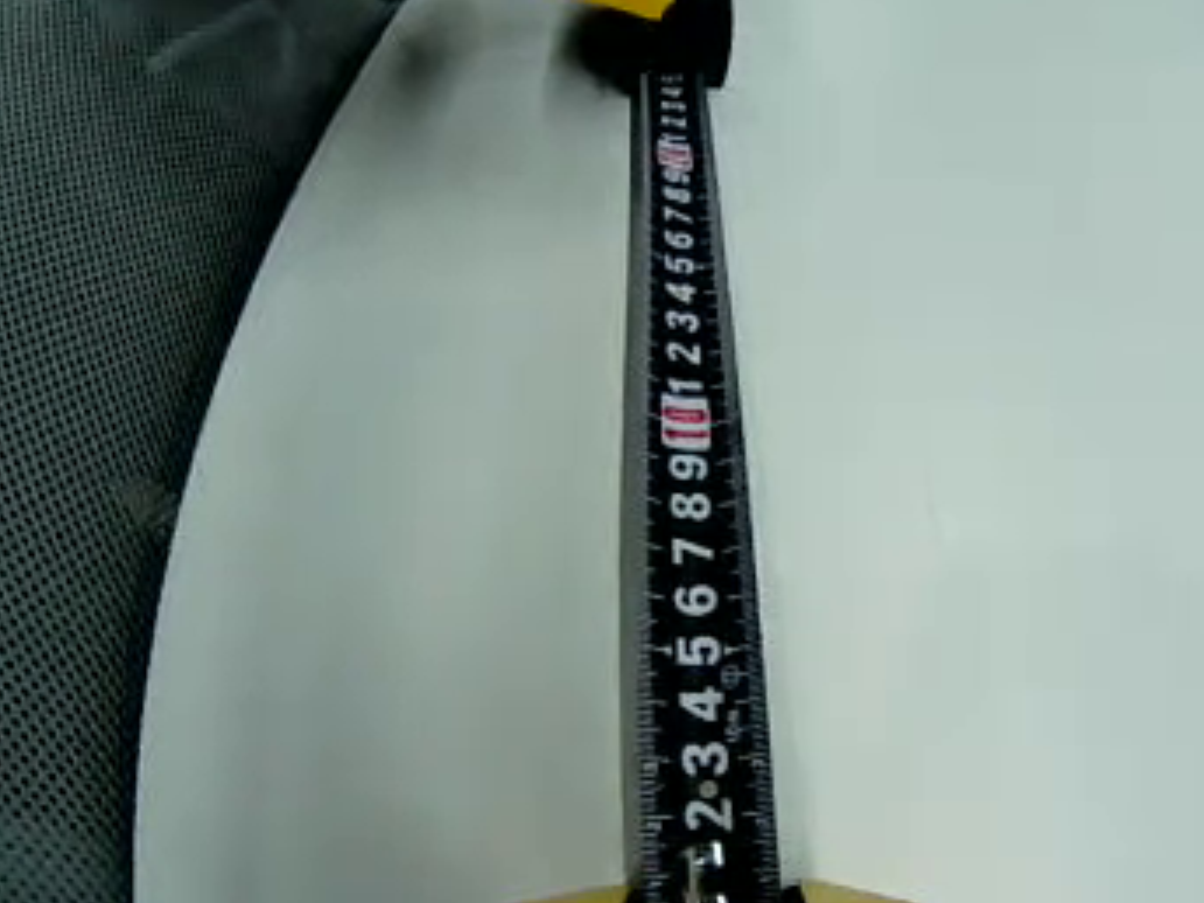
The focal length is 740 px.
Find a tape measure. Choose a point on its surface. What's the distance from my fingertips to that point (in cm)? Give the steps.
Where the fingertips would meet: at (710, 882), depth ≈ 12.5 cm
Tape measure: at (705, 827), depth ≈ 12.1 cm
Ahead = object depth - fingertip depth = 12.1 - 12.5 = -0.4 cm
Right of the fingertips ≈ -0.1 cm
Down from the fingertips ≈ -1.3 cm
Straight-line distance = sqrt(ahead^2 + right^2 + down^2) = sqrt((-0.4)^2 + (-0.1)^2 + (-1.3)^2) = 1.4 cm
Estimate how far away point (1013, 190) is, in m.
0.199
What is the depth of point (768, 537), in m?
0.156
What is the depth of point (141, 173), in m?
0.188
